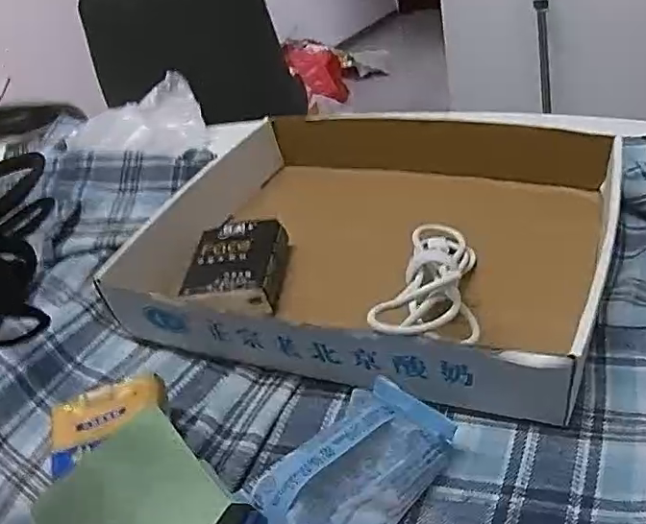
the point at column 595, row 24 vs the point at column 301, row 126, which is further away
point at column 595, row 24
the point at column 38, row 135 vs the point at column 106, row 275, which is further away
point at column 38, row 135
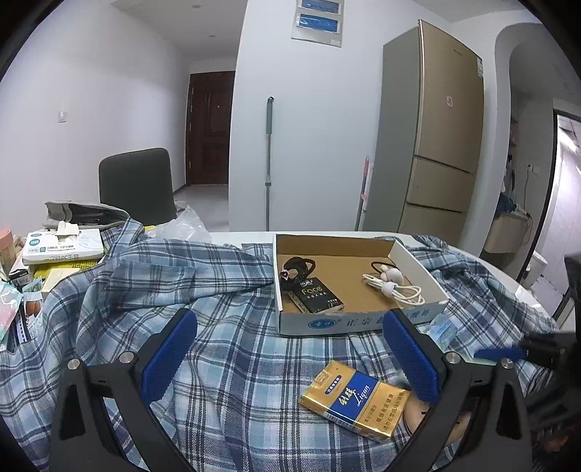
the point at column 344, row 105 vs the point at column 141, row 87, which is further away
point at column 141, row 87
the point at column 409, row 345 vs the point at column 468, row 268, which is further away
point at column 468, row 268
